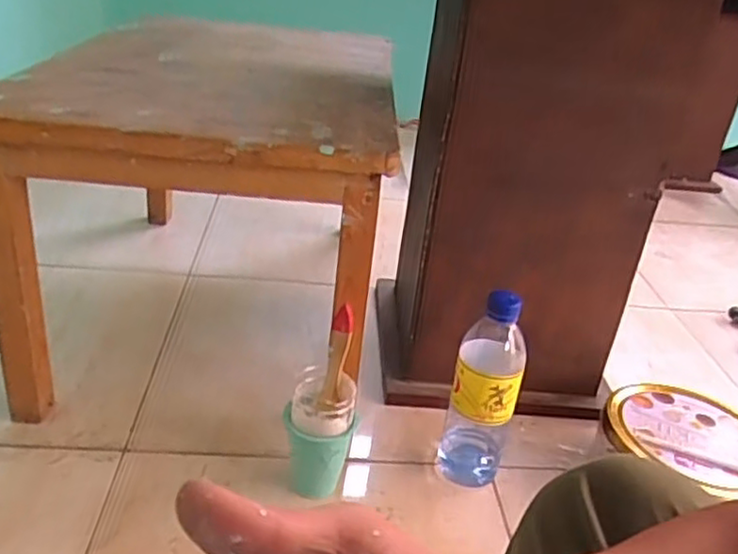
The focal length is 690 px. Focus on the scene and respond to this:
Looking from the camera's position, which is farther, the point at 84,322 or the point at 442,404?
the point at 84,322

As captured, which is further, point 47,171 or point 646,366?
point 646,366

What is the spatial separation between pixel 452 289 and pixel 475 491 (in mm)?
220

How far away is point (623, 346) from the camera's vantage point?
1.02m

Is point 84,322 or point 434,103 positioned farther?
point 84,322

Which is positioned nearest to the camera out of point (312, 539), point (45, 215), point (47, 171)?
point (312, 539)

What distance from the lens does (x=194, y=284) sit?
1.09m

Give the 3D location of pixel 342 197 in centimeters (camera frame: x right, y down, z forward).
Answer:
(-2.5, -7.3, 63.7)

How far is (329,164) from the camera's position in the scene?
2.012 feet

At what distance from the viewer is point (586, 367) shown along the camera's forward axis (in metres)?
0.86

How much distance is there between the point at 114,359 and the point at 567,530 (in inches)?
25.74

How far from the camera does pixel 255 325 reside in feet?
3.30

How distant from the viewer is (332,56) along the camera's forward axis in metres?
1.02

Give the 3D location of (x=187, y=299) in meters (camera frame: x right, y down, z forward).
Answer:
(-0.277, 0.034, 1.060)

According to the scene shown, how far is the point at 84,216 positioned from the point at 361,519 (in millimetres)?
1145

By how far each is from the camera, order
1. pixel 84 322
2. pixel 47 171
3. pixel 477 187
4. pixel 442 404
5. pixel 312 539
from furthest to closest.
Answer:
pixel 84 322, pixel 442 404, pixel 477 187, pixel 47 171, pixel 312 539

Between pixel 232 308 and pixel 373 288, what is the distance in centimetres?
21.9

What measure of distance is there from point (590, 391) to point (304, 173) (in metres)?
0.48

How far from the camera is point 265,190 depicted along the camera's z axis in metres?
0.64

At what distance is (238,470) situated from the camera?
2.418 feet

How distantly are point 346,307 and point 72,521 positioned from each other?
0.32 m

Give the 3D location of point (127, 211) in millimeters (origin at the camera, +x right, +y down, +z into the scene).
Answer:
(-431, -117, 1235)

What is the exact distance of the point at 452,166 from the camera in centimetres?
73.2
